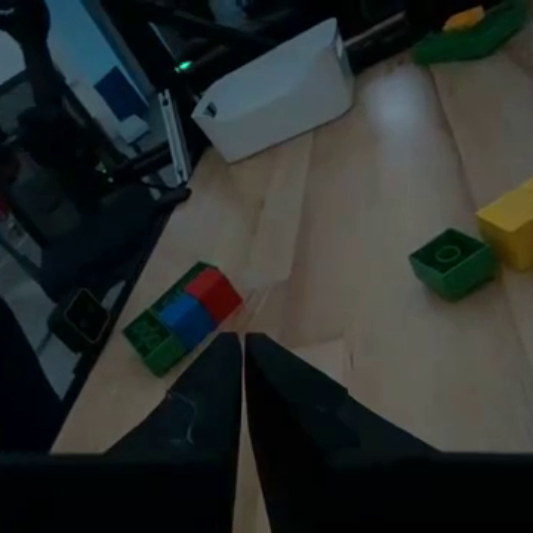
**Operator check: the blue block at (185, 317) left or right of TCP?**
Left

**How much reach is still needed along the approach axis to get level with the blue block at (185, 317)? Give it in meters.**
0.241 meters

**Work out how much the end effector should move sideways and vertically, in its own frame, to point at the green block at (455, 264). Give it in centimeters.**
13.3 centimeters to the right and 3.6 centimeters down

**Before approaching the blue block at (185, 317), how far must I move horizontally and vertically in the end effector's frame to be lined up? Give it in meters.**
0.021 meters to the left and 0.111 meters down

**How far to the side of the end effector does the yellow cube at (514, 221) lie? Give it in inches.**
6.3 inches to the right

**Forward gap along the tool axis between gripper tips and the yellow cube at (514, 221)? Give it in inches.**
6.1 inches

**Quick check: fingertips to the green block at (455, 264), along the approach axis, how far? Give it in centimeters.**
15.7 centimeters

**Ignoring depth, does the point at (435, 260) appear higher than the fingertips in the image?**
Yes

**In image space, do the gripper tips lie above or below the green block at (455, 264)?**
Below

